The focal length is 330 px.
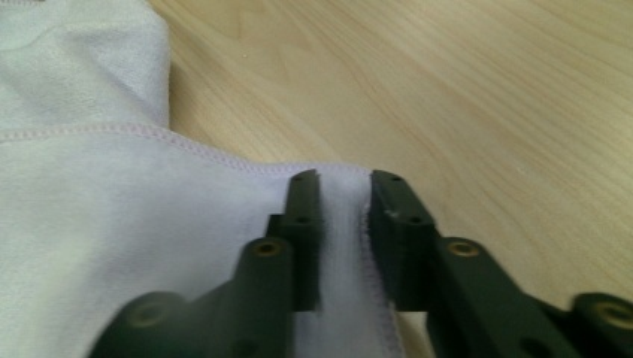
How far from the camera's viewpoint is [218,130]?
149mm

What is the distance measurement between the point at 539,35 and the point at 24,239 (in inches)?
8.87

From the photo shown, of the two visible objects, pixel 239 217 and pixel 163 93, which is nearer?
pixel 239 217

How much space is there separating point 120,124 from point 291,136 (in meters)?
0.070

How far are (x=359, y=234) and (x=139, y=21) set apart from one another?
161 mm

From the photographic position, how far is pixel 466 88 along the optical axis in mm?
142

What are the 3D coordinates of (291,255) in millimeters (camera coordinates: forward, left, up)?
(68, 5, -16)

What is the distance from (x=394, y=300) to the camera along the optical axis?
78 mm

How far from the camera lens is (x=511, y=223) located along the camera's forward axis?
11.5 cm

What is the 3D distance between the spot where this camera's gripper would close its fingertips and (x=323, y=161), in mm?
17

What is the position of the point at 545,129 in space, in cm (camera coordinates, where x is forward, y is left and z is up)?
(13.0, -9.3, 2.0)

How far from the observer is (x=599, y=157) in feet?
0.401

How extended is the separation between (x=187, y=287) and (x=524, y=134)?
13.6 cm

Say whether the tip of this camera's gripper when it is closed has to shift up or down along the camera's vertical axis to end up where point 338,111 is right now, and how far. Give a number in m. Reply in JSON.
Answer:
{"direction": "up", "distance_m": 0.037}

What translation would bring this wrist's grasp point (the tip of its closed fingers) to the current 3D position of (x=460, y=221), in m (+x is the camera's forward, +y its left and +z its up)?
(0.007, -0.044, -0.009)

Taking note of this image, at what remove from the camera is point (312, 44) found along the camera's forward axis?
6.43 inches

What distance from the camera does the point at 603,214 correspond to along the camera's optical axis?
4.41 inches

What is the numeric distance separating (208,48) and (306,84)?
0.062 metres

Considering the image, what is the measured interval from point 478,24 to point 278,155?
122mm

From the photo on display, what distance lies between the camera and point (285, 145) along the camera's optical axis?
142 millimetres

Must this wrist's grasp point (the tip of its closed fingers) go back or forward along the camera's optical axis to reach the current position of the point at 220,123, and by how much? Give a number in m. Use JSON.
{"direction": "forward", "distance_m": 0.039}

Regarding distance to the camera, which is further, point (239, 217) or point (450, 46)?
point (450, 46)

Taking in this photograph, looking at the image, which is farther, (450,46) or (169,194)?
(450,46)

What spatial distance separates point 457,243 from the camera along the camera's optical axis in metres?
0.070

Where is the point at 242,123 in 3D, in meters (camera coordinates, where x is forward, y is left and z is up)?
(0.149, 0.034, 0.026)
